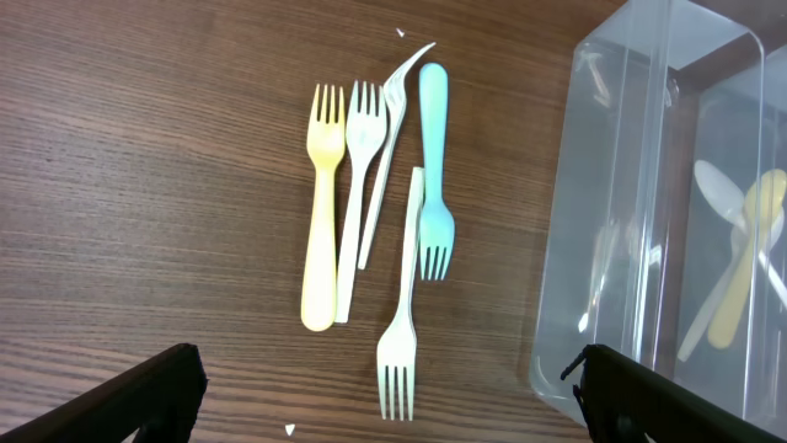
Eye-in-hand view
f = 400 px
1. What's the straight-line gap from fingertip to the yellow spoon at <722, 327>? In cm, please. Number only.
38.2
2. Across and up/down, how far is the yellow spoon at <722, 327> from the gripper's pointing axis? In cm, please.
right 28.5, down 16.0
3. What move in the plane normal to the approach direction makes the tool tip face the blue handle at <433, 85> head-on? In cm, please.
right 2.9, up 3.4
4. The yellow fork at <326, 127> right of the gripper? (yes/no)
no
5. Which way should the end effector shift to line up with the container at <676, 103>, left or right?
right
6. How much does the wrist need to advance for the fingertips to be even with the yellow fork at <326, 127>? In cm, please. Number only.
19.9
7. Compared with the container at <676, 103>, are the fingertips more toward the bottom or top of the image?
bottom
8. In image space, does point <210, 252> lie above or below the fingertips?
above
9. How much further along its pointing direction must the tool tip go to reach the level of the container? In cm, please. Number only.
29.8
